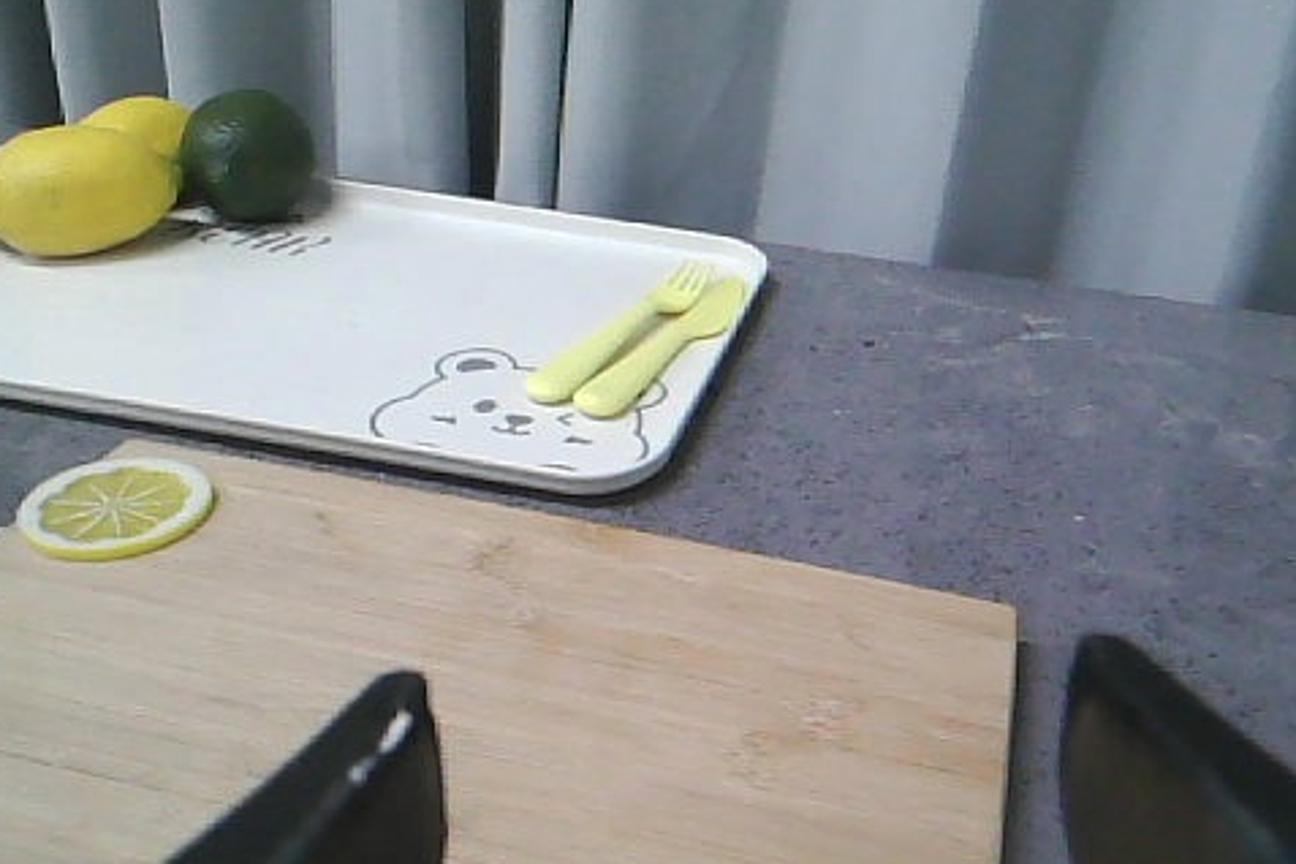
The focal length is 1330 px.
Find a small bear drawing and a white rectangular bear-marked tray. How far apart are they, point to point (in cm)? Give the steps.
Small bear drawing: at (476, 411), depth ≈ 56.0 cm
White rectangular bear-marked tray: at (379, 324), depth ≈ 62.8 cm
Offset across the image ≈ 7.1 cm
Depth offset = 62.8 - 56.0 = 6.8 cm
Distance = √(offset across the image² + depth offset²) = √(7.1² + 6.8²) = 9.8 cm
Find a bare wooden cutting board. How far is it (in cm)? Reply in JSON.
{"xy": [729, 759], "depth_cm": 36.7}
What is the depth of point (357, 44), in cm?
78.9
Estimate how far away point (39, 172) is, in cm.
63.4
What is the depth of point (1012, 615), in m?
0.43
